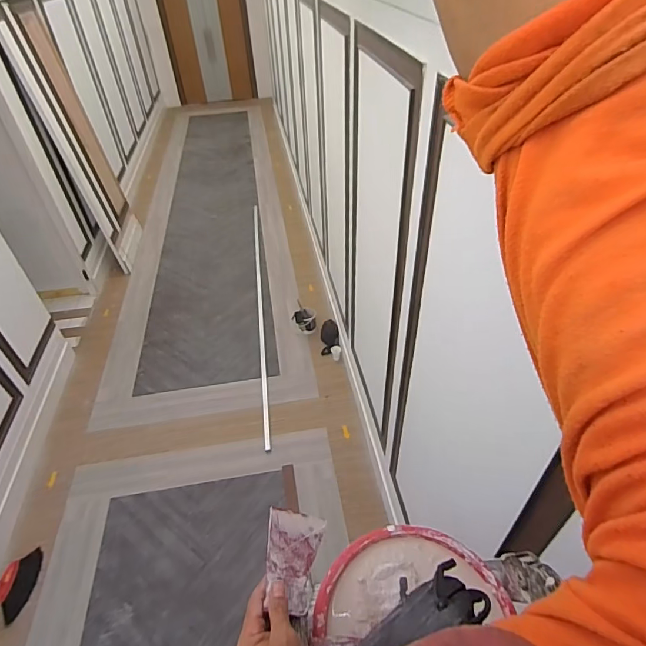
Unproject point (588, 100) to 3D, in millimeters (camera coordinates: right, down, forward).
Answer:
(110, -92, 179)

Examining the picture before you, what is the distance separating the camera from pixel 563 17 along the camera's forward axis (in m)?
0.17

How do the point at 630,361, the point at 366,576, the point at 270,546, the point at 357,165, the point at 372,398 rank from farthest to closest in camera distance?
the point at 372,398
the point at 357,165
the point at 366,576
the point at 270,546
the point at 630,361

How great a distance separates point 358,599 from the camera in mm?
672

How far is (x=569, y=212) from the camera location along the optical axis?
0.597 ft

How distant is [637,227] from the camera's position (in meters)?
0.17

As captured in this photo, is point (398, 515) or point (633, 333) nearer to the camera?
point (633, 333)

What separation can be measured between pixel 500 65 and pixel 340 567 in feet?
2.39

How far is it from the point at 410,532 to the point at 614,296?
685mm

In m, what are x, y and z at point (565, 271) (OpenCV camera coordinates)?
(0.103, -0.022, 0.183)

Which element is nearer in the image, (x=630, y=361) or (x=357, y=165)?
(x=630, y=361)

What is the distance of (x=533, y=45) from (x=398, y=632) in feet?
1.42

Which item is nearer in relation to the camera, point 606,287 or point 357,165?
point 606,287

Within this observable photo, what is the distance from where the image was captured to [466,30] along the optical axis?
21.1 centimetres

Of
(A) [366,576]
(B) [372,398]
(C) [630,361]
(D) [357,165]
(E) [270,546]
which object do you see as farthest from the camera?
(B) [372,398]

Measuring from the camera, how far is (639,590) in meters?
0.15

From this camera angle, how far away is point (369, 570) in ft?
2.31

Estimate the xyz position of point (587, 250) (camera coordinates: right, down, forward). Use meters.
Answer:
(0.108, -0.030, 0.177)

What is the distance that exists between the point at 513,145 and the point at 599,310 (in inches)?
3.59

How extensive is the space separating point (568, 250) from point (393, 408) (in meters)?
2.17

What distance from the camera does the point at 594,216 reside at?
175 mm

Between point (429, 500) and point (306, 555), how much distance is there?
1621mm

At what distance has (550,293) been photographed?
189 millimetres
